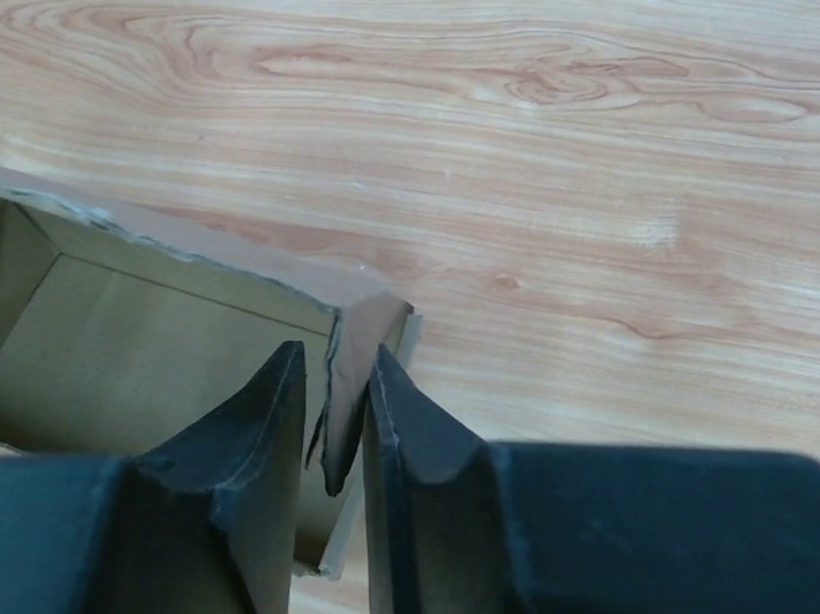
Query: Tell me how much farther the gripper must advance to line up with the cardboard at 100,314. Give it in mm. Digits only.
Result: 69
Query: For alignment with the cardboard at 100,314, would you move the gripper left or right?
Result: left
